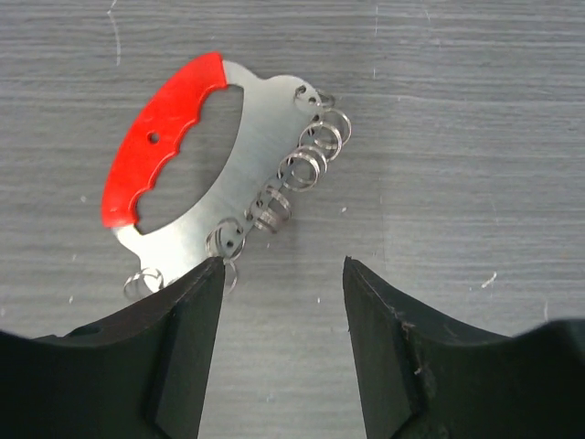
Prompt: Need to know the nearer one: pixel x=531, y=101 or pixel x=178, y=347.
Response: pixel x=178, y=347

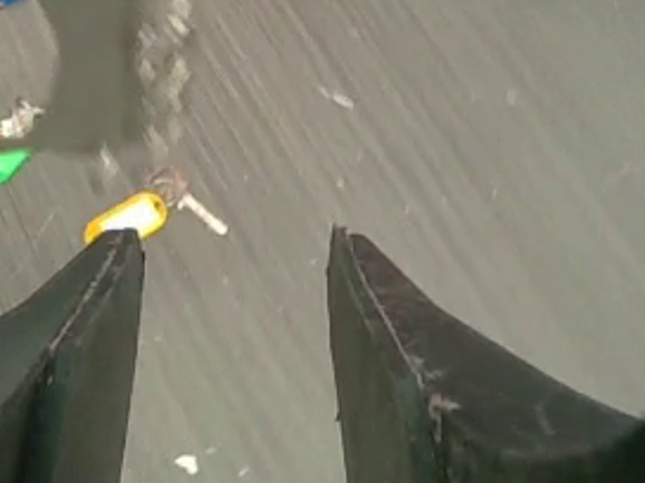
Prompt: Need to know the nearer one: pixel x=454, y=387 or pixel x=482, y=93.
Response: pixel x=454, y=387

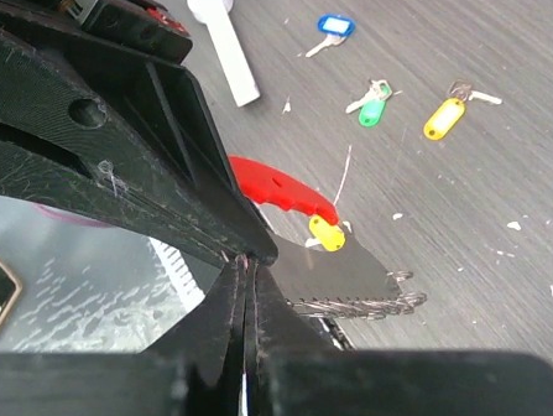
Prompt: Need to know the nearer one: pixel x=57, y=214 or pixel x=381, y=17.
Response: pixel x=381, y=17

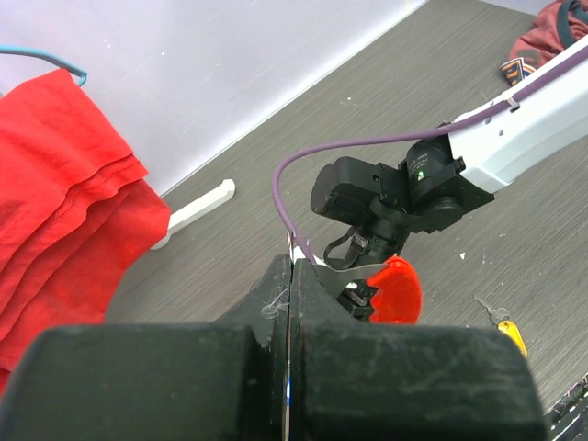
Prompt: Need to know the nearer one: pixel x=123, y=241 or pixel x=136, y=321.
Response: pixel x=123, y=241

